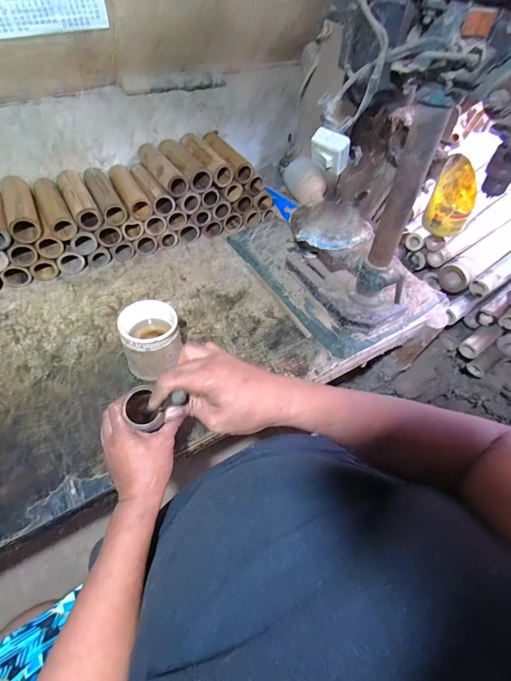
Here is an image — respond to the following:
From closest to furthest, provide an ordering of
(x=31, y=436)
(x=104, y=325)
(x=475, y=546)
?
(x=475, y=546)
(x=31, y=436)
(x=104, y=325)

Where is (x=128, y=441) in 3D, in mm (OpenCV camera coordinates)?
(-158, 126, 418)

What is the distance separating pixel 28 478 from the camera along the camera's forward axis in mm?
526

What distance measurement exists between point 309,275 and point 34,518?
0.671 meters

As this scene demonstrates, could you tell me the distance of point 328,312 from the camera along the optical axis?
0.754m

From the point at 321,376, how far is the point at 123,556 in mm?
437

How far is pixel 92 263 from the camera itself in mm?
804

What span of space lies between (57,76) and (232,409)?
814 mm

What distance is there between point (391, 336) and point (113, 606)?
649mm

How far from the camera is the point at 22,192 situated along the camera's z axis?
28.52 inches

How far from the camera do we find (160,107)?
0.809 m

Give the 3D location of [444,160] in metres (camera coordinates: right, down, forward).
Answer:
(0.405, -0.385, 0.722)

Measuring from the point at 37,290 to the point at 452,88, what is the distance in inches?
32.55

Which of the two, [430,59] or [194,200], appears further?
[194,200]

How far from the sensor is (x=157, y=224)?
832 mm

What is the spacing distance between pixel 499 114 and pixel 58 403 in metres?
0.760

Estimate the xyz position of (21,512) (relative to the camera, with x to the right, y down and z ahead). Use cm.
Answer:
(-34.4, 25.3, 49.6)

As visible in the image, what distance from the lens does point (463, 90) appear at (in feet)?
1.367

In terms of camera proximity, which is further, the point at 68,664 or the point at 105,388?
the point at 105,388

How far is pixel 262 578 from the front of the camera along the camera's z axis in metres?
0.276

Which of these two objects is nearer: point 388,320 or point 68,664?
point 68,664

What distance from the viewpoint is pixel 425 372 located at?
1.127 meters

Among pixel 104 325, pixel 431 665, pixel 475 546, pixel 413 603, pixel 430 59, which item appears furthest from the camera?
pixel 104 325
